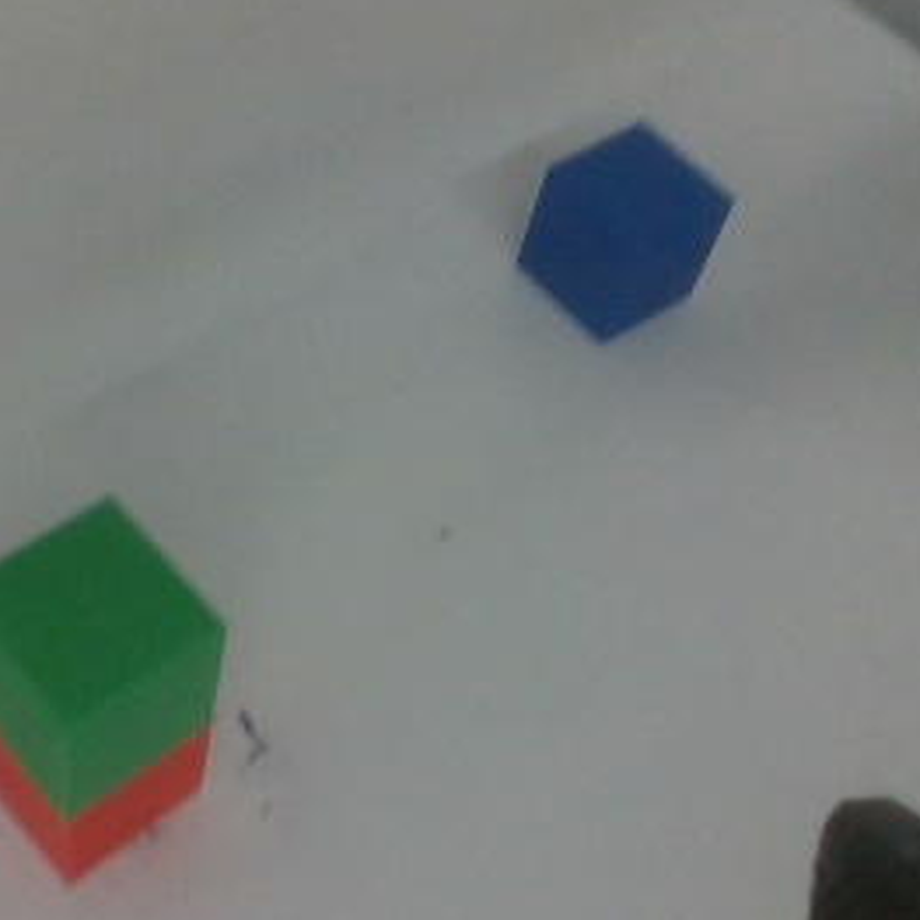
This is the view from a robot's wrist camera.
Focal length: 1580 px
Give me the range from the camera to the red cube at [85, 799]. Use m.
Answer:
0.427m
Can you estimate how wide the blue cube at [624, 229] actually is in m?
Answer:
0.071m
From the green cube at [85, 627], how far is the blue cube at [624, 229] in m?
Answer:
0.278m
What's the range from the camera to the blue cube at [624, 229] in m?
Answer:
0.572m
